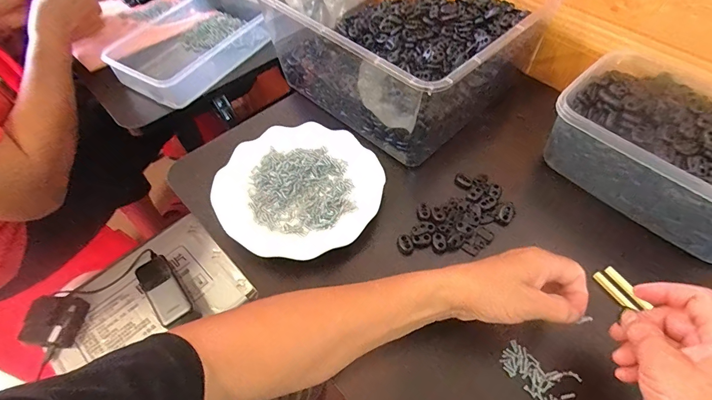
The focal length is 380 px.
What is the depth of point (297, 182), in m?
0.426
